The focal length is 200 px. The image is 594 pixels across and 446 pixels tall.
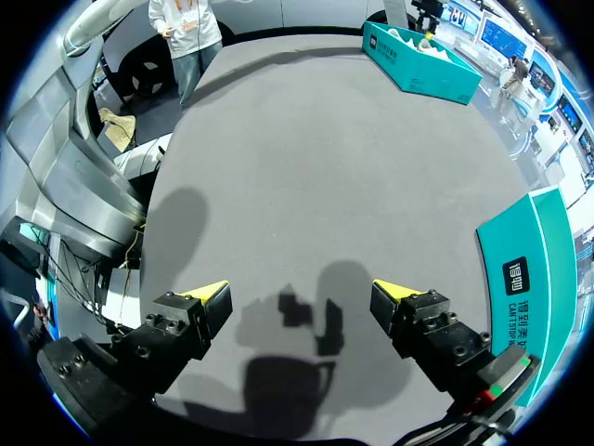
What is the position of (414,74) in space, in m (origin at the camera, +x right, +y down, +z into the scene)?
(0.301, -0.370, 0.361)

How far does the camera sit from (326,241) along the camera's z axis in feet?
0.873

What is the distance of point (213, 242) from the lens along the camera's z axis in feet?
0.892

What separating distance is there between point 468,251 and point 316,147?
1.076 ft

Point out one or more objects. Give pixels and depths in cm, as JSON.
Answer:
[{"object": "table", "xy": [306, 138], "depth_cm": 34.4}]

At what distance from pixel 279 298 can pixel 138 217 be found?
63.2 cm

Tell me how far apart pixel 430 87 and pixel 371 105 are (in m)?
0.237

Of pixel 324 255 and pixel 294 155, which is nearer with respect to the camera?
pixel 324 255

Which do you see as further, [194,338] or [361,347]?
[361,347]

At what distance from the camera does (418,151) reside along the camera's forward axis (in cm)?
32.6

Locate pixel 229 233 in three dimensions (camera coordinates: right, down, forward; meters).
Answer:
(-0.106, 0.029, 0.277)

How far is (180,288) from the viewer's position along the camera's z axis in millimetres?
243

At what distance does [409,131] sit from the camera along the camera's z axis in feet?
1.147

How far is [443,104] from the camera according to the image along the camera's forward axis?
405 mm

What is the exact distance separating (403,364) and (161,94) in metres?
3.318

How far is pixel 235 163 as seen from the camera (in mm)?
329

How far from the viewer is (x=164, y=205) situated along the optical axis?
30.3 centimetres

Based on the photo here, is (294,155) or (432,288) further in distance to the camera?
(294,155)
